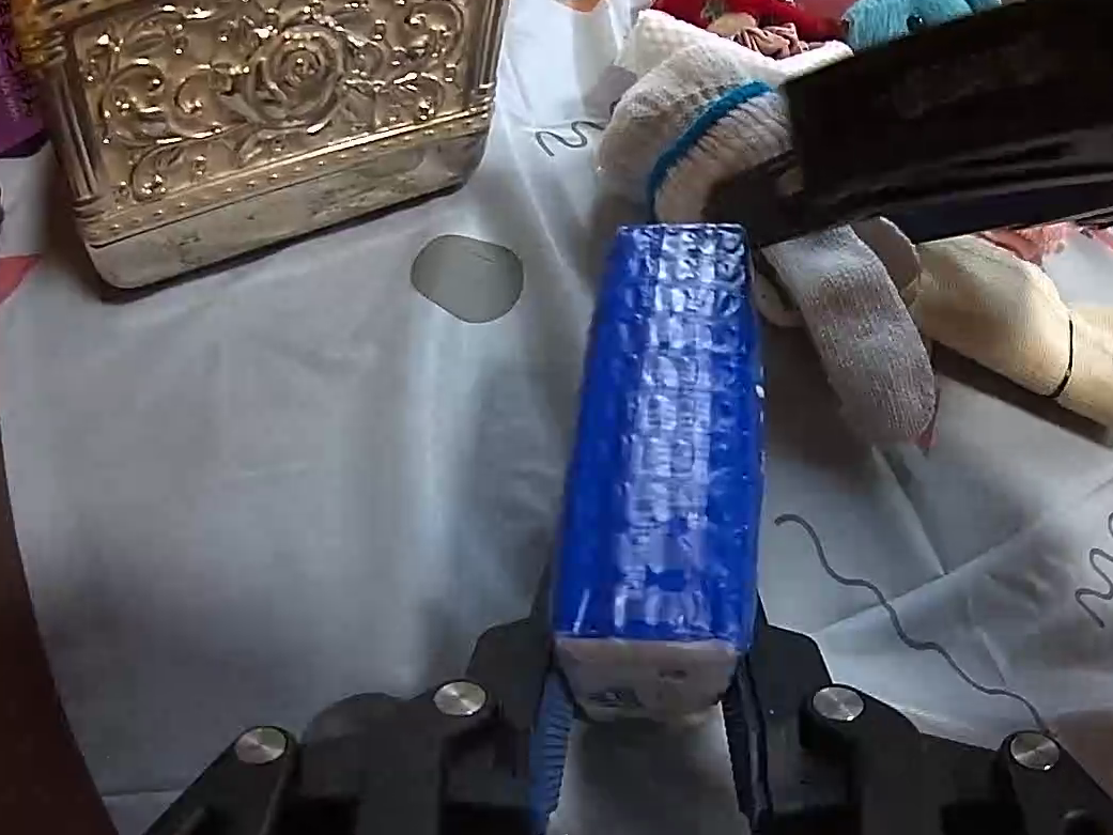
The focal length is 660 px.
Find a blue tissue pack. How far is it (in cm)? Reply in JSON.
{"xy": [651, 600], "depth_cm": 8.4}
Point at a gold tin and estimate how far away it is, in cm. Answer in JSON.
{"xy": [260, 16], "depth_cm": 10.1}
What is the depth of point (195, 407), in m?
0.125
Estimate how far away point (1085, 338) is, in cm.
17.9
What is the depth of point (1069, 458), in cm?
17.6
